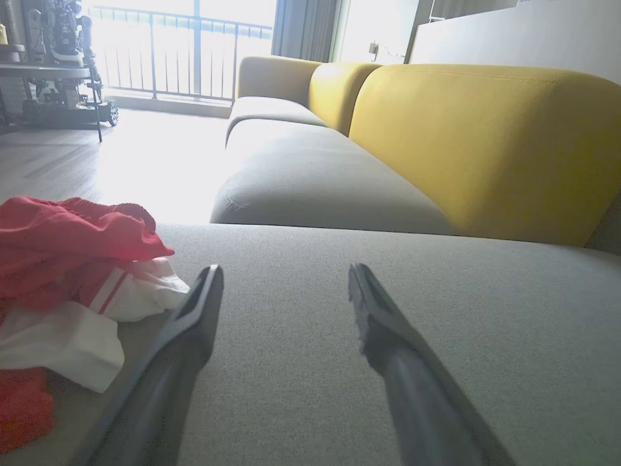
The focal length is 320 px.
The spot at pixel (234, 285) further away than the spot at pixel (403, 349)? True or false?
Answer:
true
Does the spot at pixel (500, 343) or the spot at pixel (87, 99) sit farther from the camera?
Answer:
It's the spot at pixel (87, 99).
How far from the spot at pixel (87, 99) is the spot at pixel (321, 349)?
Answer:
Somewhere around 2744mm.
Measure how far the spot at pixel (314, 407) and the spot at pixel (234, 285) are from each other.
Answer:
About 153mm.
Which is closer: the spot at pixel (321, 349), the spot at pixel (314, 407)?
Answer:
I'd say the spot at pixel (314, 407).
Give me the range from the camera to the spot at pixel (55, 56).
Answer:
Close to 1892mm.
